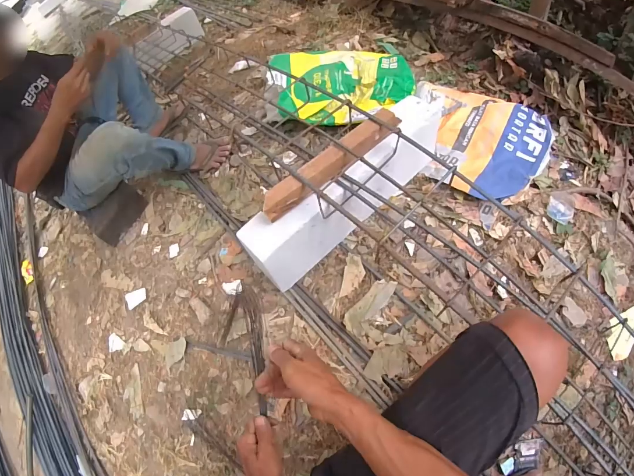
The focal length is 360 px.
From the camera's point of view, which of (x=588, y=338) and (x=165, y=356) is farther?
(x=165, y=356)

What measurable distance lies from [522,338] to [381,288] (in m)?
0.512

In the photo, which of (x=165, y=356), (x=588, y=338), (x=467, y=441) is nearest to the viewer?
(x=467, y=441)

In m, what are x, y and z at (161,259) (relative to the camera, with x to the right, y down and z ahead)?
(-0.469, 0.057, 1.011)

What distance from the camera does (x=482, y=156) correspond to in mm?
916

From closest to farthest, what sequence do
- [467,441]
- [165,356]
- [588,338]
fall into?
[467,441] < [588,338] < [165,356]

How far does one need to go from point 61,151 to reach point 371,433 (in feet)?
3.338

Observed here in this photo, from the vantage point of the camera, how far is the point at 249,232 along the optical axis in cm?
73.6

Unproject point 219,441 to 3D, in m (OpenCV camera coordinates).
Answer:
(-0.225, 0.471, 0.713)

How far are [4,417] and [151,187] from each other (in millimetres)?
1024

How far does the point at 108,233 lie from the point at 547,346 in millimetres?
1156

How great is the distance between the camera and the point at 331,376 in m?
0.425

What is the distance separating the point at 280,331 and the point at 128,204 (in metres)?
0.683

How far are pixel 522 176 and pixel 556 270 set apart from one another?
0.271 meters

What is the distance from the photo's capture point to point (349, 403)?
15.32 inches

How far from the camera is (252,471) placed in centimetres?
44.9

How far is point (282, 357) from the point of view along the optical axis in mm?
458

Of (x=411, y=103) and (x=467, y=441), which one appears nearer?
(x=467, y=441)

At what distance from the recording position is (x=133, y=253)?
102.2 cm

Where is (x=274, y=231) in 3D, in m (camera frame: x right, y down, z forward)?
(-0.087, -0.014, 0.730)

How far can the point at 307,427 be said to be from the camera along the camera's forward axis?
2.378 feet

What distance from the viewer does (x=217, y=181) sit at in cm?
107.0
